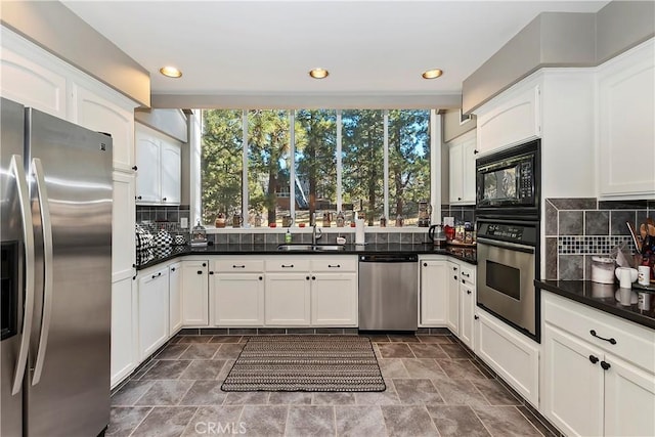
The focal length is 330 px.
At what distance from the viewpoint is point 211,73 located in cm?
275

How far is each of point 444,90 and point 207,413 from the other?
3.30 metres

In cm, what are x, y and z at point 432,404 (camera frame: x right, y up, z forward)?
(71, -126, 224)

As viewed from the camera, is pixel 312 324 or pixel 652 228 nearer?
pixel 652 228

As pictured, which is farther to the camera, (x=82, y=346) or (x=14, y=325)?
(x=82, y=346)

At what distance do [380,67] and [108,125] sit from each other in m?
2.03

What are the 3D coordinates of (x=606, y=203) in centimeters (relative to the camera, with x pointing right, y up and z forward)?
(170, 9, 201)

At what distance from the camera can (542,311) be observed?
6.51 ft

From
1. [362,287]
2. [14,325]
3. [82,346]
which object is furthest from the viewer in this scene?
[362,287]

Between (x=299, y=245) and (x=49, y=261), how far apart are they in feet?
9.31

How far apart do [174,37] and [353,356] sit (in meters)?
2.83

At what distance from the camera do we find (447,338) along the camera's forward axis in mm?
3414

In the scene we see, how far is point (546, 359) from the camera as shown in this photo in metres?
1.95

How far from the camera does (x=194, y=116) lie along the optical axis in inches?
163

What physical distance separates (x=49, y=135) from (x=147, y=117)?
1932mm

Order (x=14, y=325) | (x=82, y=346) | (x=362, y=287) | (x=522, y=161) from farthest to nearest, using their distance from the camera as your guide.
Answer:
1. (x=362, y=287)
2. (x=522, y=161)
3. (x=82, y=346)
4. (x=14, y=325)

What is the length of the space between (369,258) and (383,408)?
1.51 metres

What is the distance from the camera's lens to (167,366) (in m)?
2.79

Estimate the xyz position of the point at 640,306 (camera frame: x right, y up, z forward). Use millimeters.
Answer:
(1397, -393, 1476)

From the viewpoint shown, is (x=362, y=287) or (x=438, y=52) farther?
(x=362, y=287)

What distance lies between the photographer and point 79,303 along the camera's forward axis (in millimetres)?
1660

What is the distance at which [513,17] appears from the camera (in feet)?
6.48

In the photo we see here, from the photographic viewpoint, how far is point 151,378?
8.55 ft
